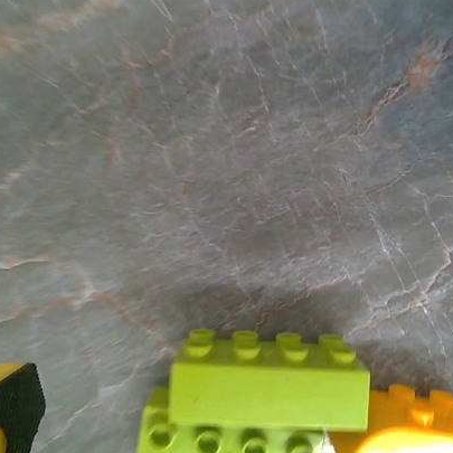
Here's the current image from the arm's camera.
<question>you're the gripper. is the green brick located at x=265, y=384 less than 3 cm from your fingertips?</question>
<answer>no</answer>
